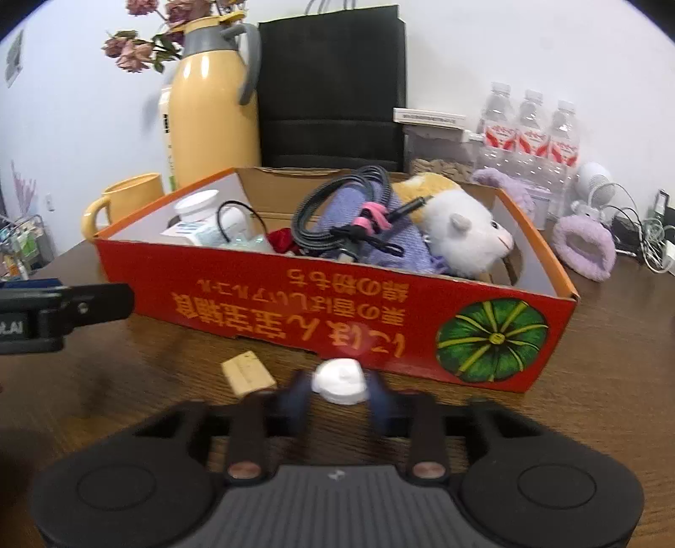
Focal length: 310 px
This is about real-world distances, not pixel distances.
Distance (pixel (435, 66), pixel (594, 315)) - 470 mm
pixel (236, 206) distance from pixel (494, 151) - 419 mm
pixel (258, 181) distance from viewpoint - 363 mm
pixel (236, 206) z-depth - 248 mm
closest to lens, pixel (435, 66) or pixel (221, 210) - pixel (221, 210)
